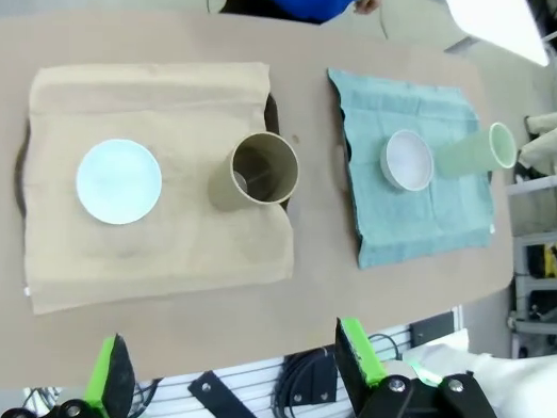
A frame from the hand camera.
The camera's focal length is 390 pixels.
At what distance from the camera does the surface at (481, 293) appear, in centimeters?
around 80 centimeters
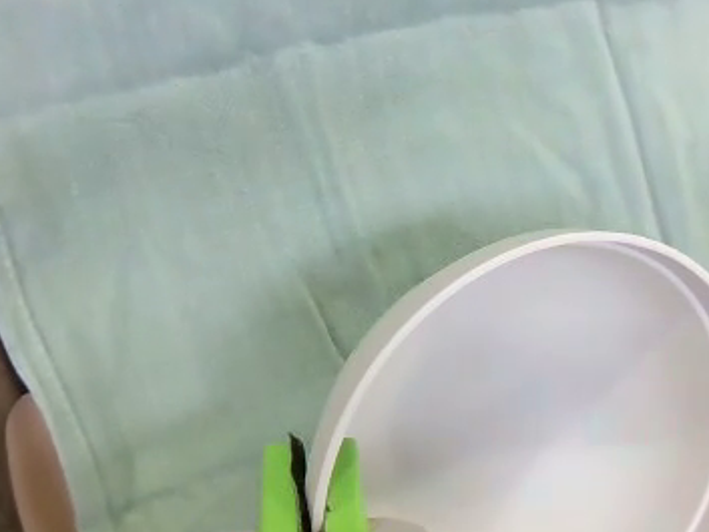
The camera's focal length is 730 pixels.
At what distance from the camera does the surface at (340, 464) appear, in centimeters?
around 13 centimeters
